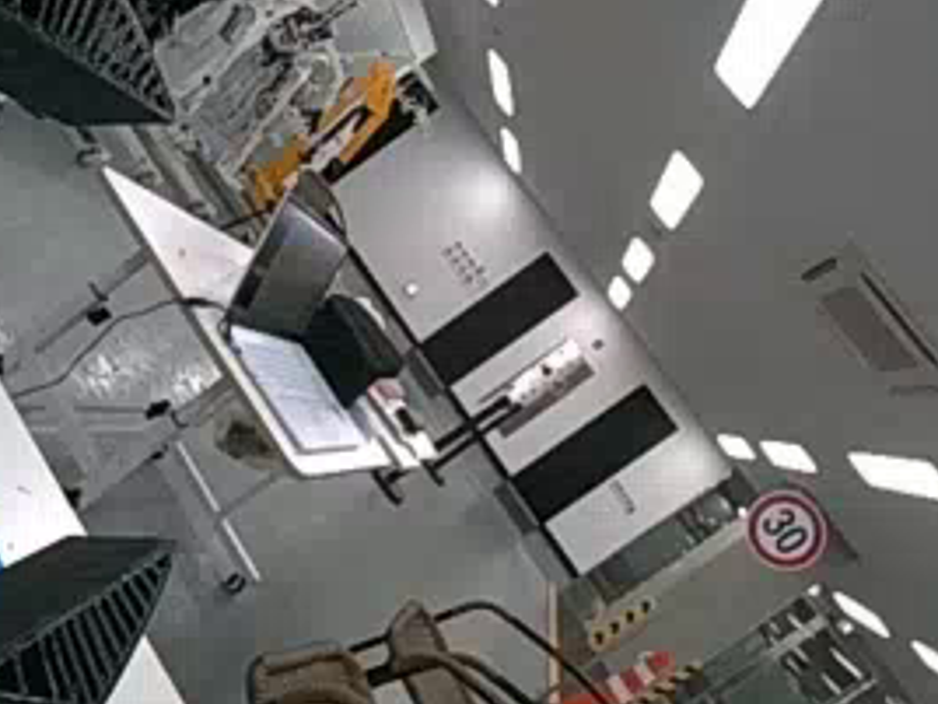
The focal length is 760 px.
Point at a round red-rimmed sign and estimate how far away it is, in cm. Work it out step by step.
Location: (785, 520)
Opposite edges: (750, 530), (827, 530)
Apparent span = 827 - 750 = 77 px
Real span: about 46.1 cm
Depth = focal length * real span / apparent span = 760 * 46.1 / 77 = 455.0 cm
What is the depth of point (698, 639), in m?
7.406
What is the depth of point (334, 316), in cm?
150.9
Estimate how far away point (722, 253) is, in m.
5.391
